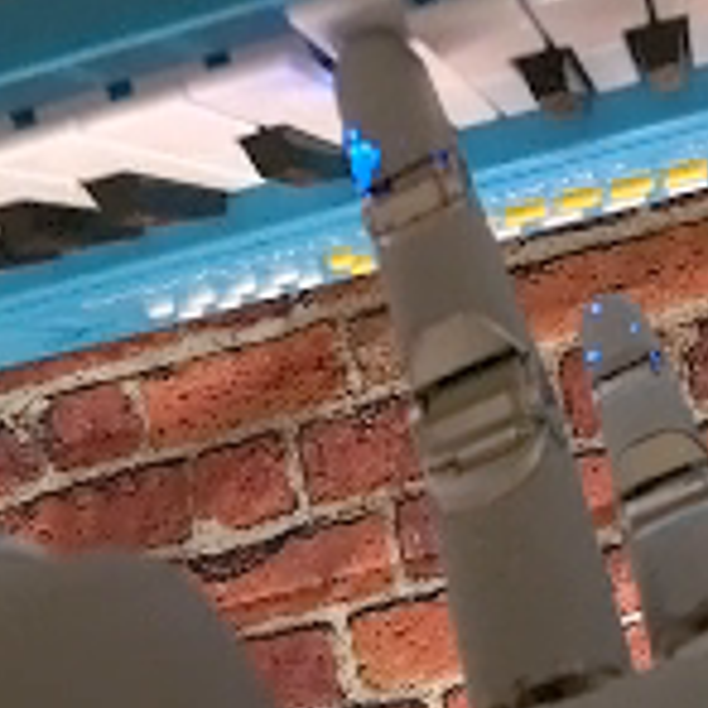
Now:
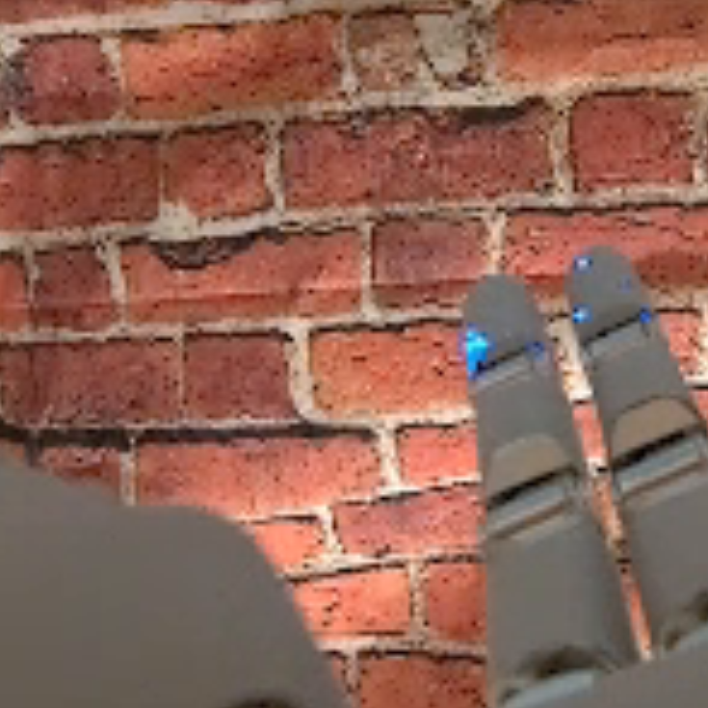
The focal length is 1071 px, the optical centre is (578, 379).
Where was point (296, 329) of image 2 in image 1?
[335, 616]
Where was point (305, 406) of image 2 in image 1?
[354, 689]
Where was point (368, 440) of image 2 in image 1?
out of view
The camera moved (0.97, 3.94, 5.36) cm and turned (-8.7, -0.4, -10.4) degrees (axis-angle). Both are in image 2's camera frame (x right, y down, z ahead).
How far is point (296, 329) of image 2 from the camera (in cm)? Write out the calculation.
In image 1: (335, 616)
Lens distortion: small, but non-square pixels can throw off triangulation
Estimated depth ≈ 76.6 cm
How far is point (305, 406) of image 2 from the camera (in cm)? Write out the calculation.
In image 1: (354, 689)
Lens distortion: small, but non-square pixels can throw off triangulation
Estimated depth ≈ 77.0 cm
